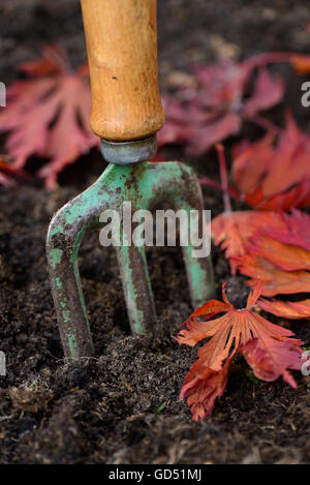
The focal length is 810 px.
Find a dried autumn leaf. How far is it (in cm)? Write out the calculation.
Position in the image: (229, 341)
Endpoints: (183, 384), (286, 329)
Size in the image = sqrt((286 - 183)^2 + (384 - 329)^2) = 117 px
Real size: about 5.2 cm
Distance from the camera = focal length * real size / size in the image = 810 * 5.2 / 117 = 36.0 cm
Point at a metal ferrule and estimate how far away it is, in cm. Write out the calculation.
Position in the image: (129, 151)
Endpoints: (102, 153), (156, 148)
Size in the image = sqrt((156 - 102)^2 + (153 - 148)^2) = 54 px
Real size: about 2.5 cm
Distance from the camera = focal length * real size / size in the image = 810 * 2.5 / 54 = 37.5 cm
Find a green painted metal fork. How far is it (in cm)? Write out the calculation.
Position in the image: (129, 258)
Endpoints: (63, 346), (173, 162)
Size in the image = sqrt((173 - 63)^2 + (346 - 162)^2) = 214 px
Real size: about 10.3 cm
Distance from the camera = focal length * real size / size in the image = 810 * 10.3 / 214 = 39.0 cm
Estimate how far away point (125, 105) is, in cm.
36.8
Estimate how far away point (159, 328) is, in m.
0.405
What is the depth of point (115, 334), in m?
0.407
